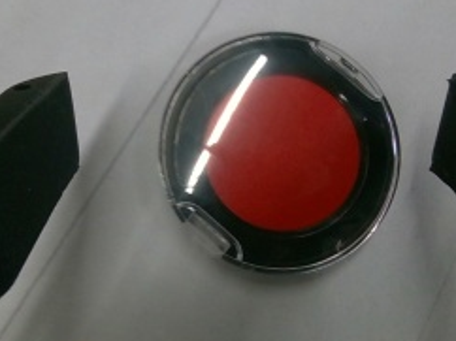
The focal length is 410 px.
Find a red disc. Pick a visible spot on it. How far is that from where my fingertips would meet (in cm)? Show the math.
Where the fingertips would meet: at (248, 110), depth ≈ 10.8 cm
Red disc: at (283, 164), depth ≈ 10.6 cm
Ahead = object depth - fingertip depth = 10.6 - 10.8 = -0.2 cm
Right of the fingertips ≈ 0.9 cm
Down from the fingertips ≈ 1.4 cm
Total distance = sqrt(ahead^2 + right^2 + down^2) = sqrt((-0.2)^2 + 0.9^2 + 1.4^2) = 1.7 cm
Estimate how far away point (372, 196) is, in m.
0.106
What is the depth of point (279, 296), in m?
0.107
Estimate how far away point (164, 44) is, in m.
0.119
